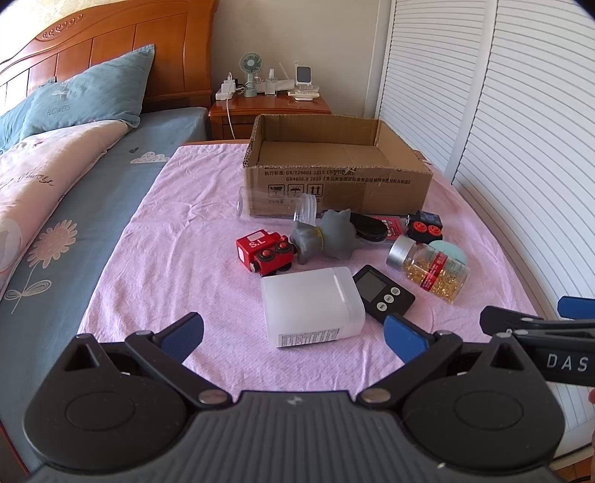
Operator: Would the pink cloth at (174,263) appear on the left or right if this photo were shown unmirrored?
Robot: Left.
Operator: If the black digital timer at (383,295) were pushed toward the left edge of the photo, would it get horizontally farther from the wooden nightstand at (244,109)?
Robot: No.
